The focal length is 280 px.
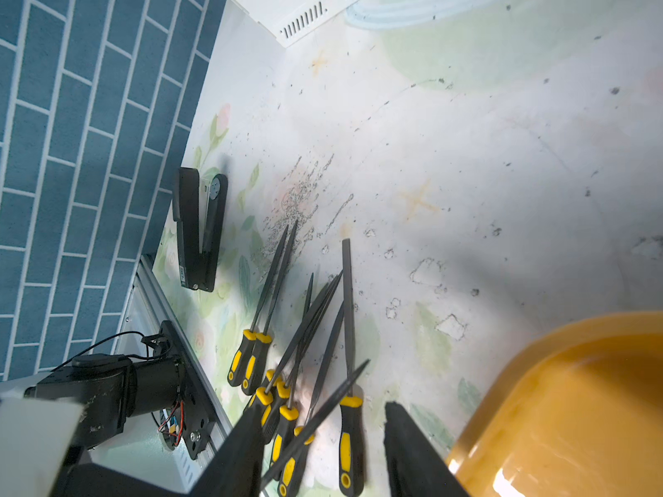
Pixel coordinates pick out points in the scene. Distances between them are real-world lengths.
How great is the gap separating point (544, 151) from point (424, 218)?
71 mm

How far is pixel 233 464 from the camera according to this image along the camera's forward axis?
0.215 ft

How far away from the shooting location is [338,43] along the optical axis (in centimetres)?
27.6

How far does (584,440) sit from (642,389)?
0.032 metres

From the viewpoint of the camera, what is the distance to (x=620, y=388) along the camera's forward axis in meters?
0.129

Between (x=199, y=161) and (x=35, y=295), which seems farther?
(x=35, y=295)

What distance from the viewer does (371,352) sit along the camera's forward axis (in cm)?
21.1

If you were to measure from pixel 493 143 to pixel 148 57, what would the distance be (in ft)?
1.848

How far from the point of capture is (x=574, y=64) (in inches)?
6.34

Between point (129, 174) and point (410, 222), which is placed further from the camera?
point (129, 174)

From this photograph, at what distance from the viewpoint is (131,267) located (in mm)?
573

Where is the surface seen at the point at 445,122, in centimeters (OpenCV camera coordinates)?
(7.8, -8.1, 20.0)

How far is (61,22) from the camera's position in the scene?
392mm

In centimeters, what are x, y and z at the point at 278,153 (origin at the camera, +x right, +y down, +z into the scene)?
(-6.1, -9.9, 31.5)

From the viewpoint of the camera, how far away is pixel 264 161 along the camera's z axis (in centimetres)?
33.1

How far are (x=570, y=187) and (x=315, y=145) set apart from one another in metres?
0.199

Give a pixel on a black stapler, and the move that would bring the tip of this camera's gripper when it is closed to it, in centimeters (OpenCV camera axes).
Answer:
(199,228), offset (-16.9, -7.8, 26.3)

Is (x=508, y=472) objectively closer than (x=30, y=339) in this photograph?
Yes
